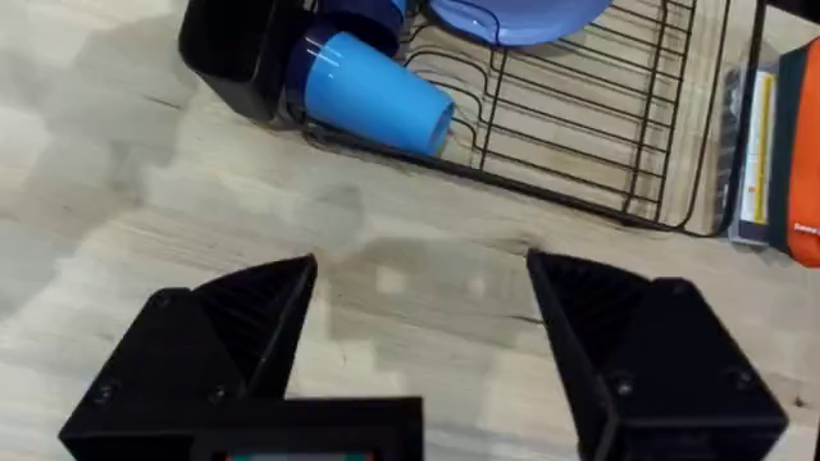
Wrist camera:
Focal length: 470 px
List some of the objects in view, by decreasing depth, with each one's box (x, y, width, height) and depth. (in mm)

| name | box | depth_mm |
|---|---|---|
| black wire dish rack | [288, 0, 478, 237] | 488 |
| blue plastic cup | [287, 24, 167, 132] | 354 |

